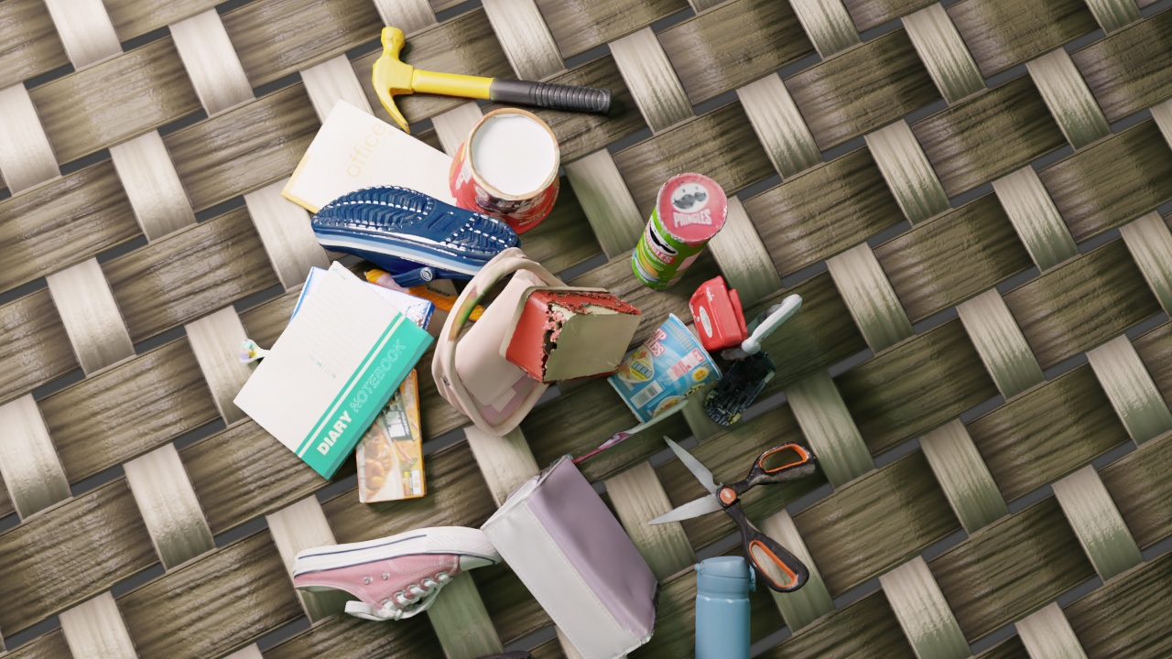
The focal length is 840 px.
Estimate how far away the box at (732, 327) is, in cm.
94.6
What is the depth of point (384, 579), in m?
0.889
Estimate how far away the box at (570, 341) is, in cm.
90.8
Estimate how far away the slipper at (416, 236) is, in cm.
98.7
